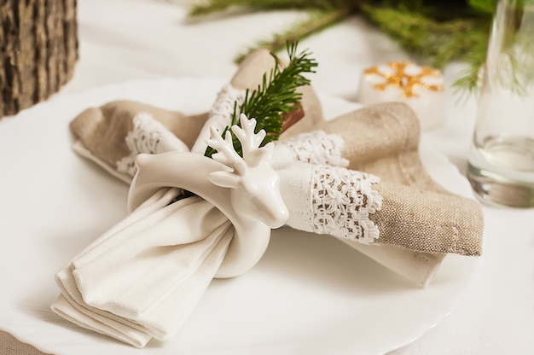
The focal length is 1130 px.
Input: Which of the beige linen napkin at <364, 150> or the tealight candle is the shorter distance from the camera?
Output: The beige linen napkin.
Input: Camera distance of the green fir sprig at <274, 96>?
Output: 46.7 centimeters.
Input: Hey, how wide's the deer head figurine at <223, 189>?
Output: 6.1 centimeters.
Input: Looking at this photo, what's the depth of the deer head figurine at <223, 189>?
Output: 42.7 centimeters.
